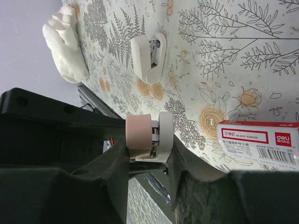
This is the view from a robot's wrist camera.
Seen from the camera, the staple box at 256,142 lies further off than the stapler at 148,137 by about 3.2 cm.
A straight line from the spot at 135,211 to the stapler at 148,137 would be 57.1 cm long.
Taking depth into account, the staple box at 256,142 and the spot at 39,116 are 17.3 cm apart.
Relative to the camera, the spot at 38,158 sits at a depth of 14.6 cm.
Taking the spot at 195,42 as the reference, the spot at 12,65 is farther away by 41.1 cm.
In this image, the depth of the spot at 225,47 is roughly 16.8 cm.
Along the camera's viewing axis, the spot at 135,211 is 59.6 cm out.
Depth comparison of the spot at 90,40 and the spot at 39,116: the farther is the spot at 90,40.
